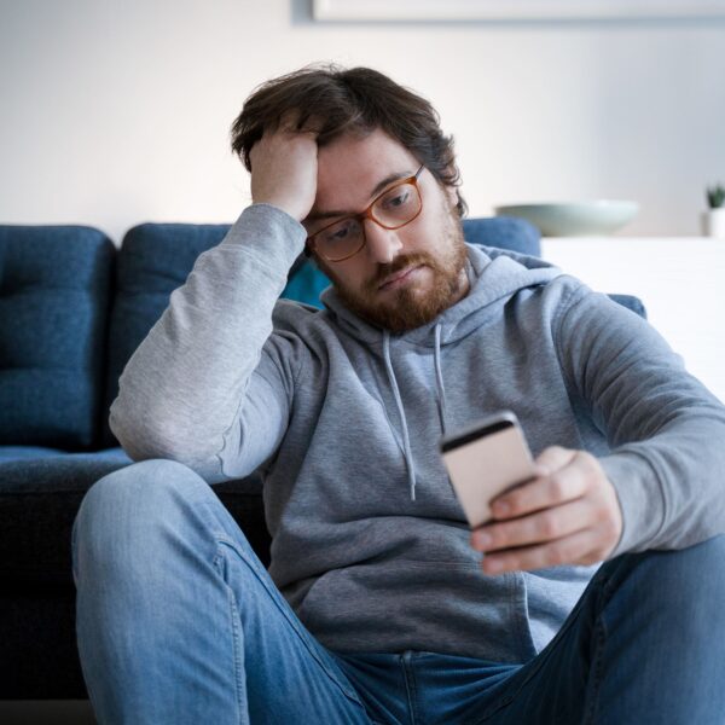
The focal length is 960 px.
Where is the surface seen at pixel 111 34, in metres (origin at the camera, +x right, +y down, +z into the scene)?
(-0.69, -0.90, 2.64)

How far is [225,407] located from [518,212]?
4.89ft

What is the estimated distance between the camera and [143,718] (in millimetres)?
807

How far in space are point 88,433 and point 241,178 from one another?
2.83ft

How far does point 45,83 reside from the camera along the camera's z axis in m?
2.66

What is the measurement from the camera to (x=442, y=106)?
259 cm

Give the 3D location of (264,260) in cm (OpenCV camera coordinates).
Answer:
(-11, -12, 109)

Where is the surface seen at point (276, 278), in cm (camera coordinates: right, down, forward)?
(-10, -9, 109)

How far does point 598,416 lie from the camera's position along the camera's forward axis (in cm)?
106

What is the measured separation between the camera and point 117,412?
40.1 inches

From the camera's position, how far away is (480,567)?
104cm

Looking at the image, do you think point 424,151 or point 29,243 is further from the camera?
point 29,243

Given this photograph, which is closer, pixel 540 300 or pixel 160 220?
pixel 540 300

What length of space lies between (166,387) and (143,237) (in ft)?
4.41

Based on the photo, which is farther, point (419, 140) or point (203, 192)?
point (203, 192)

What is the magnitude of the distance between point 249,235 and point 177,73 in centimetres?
168

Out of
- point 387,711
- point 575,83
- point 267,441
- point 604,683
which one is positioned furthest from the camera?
point 575,83

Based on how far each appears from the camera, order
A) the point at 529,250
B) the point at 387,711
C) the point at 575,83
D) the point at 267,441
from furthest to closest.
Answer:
1. the point at 575,83
2. the point at 529,250
3. the point at 267,441
4. the point at 387,711

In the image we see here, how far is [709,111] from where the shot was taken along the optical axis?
2.59m

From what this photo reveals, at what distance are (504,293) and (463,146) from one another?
1.47 metres

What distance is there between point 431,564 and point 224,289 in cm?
38

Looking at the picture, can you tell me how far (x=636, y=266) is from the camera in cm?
225

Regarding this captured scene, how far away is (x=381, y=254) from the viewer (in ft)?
3.94
